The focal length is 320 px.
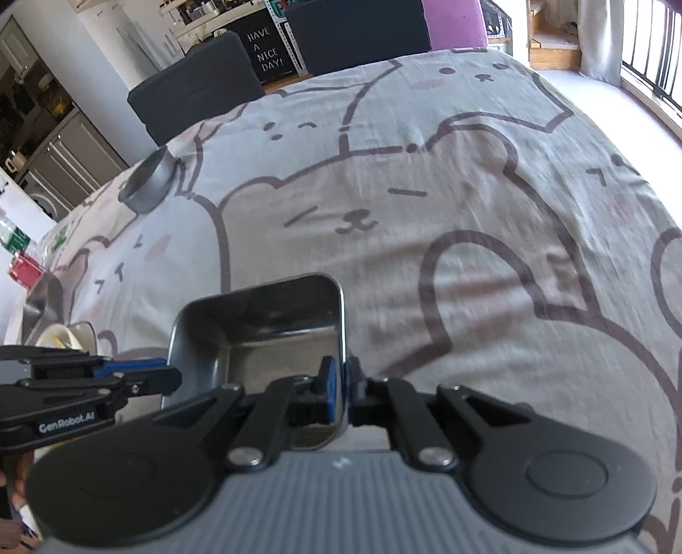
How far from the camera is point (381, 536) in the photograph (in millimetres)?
36

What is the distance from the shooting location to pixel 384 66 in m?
0.440

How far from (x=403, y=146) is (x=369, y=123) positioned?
2.63 inches

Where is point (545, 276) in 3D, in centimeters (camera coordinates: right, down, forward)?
(15.4, -0.2, 20.7)

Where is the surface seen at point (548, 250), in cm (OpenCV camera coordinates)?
(16.4, -2.3, 21.6)

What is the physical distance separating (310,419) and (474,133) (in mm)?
330

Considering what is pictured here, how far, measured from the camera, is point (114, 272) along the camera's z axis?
36.8cm

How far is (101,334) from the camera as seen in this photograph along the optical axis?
1.038ft

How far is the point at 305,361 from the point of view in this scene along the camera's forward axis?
0.202 meters

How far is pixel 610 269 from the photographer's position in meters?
0.190

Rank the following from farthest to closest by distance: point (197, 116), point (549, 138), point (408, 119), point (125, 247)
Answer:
point (197, 116), point (125, 247), point (408, 119), point (549, 138)

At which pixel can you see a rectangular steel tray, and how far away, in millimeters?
[263, 325], 211 millimeters

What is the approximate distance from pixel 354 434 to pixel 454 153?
0.273 m

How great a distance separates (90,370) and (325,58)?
3.204 feet

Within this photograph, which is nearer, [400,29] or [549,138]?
[549,138]

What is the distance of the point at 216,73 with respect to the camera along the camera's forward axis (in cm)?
73.9

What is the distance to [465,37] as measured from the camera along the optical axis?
128.2 cm

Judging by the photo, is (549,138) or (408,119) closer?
(549,138)

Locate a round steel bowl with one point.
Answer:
[149, 183]
